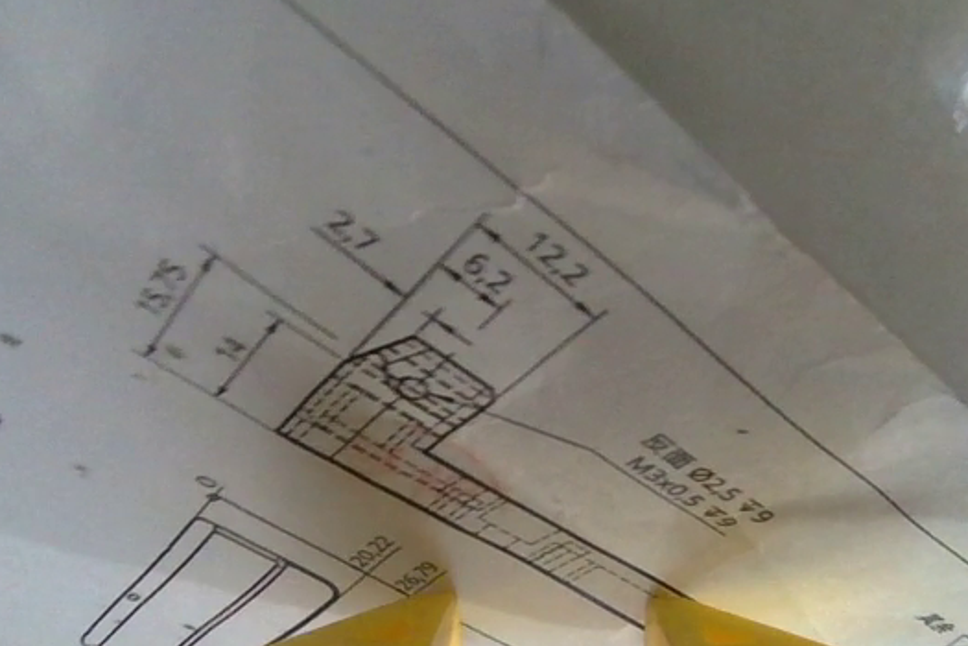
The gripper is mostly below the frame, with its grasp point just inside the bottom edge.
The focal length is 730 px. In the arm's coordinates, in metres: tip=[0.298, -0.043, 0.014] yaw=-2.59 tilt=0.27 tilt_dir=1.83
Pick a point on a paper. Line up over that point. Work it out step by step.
Paper: pixel (360, 303)
Spot straight below the gripper: (555, 619)
Gap right in the picture ≈ -0.018 m
Gap up in the picture ≈ 0.050 m
Picture right, in the arm's axes = (cos(yaw), sin(yaw)) = (cos(-2.59), sin(-2.59)) = (-0.852, -0.524)
Picture up, in the arm's axes = (-sin(yaw), cos(yaw)) = (0.524, -0.852)
Move = gap right * picture right + gap up * picture up = -0.018 * (-0.852, -0.524) + 0.050 * (0.524, -0.852) = (0.042, -0.033) m
New position = tip + move = (0.298, -0.043) + (0.042, -0.033) = (0.340, -0.076) m
Distance to move = sqrt(0.042^2 + (-0.033)^2) = 0.053 m
Lined up already (within 0.02 m)? 0.053 >= 0.02, so no
